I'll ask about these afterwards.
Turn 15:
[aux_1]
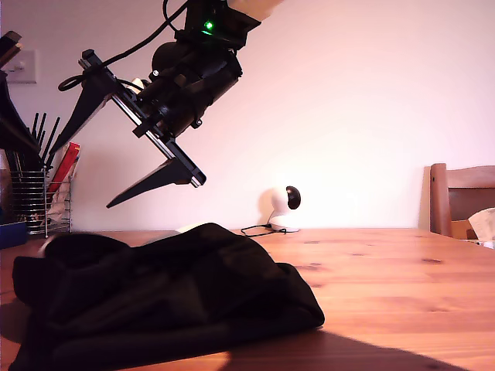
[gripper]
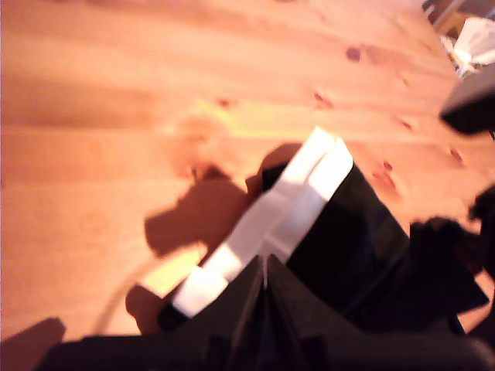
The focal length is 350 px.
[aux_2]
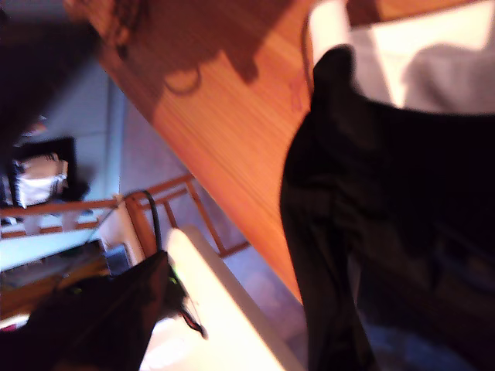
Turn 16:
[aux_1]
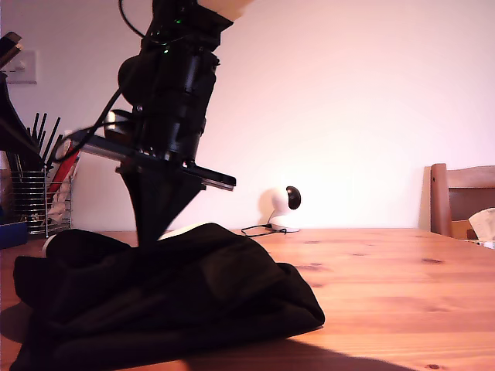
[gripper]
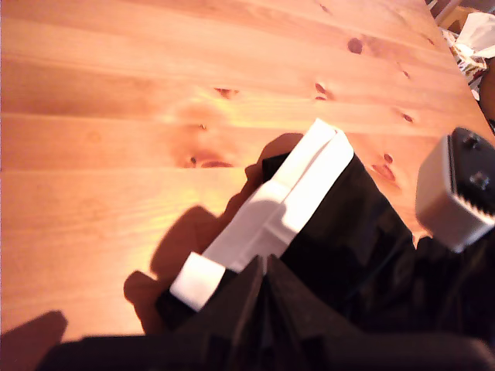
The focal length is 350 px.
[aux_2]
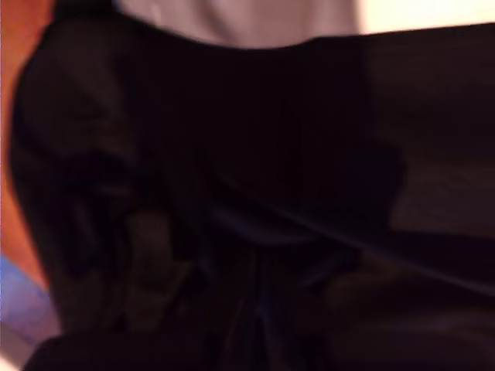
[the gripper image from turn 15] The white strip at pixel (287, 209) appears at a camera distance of 30.9 centimeters.
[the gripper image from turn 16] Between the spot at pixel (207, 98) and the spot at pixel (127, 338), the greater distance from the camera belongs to the spot at pixel (207, 98).
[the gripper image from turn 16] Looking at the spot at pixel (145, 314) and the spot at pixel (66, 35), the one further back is the spot at pixel (66, 35).
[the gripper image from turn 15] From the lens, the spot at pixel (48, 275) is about 24.5 centimeters away.
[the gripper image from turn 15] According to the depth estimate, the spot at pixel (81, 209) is 27.2 centimeters from the camera.
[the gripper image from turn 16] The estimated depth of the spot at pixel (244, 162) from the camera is 35.9 centimeters.
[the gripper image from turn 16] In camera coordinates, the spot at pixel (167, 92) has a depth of 34.8 centimeters.
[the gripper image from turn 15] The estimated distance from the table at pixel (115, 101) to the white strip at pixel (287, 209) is 18.8 centimeters.
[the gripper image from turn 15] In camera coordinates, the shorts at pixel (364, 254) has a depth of 31.8 centimeters.
